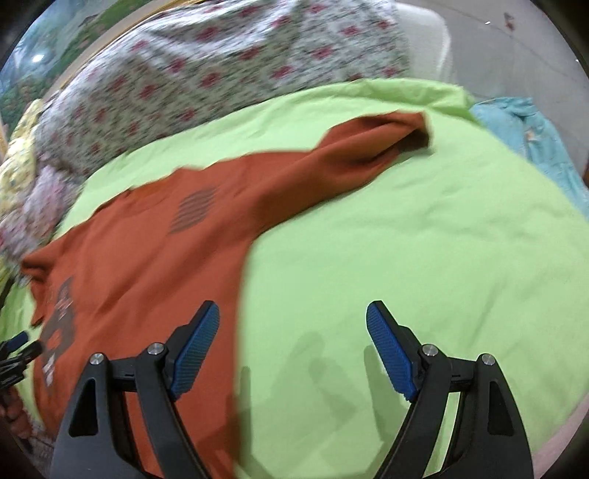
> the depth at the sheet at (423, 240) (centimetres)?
19.1 centimeters
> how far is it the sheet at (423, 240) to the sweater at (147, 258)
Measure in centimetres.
32.0 centimeters
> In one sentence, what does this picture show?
A rust-brown long-sleeved garment is spread out on a light green sheet, with floral fabric behind it and black gripper fingers in the foreground.
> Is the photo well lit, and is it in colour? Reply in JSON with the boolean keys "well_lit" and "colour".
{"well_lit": true, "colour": true}
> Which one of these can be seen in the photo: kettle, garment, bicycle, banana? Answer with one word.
Garment
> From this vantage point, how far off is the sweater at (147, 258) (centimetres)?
25.2 centimeters
